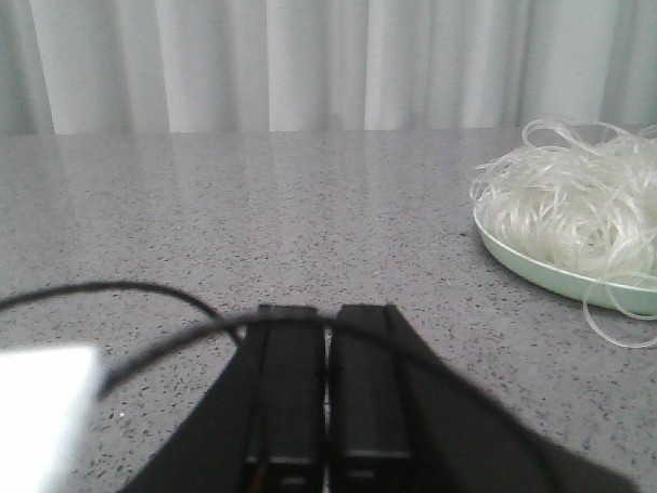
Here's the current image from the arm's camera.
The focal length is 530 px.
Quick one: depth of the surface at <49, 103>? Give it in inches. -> About 26.5 in.
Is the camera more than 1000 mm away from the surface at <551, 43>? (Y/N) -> N.
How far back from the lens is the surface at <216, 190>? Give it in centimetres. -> About 48.3 cm.
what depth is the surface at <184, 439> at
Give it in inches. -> About 2.8 in.
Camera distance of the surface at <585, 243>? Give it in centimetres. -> About 29.3 cm.
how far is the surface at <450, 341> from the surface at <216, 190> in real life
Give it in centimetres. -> About 28.8 cm.
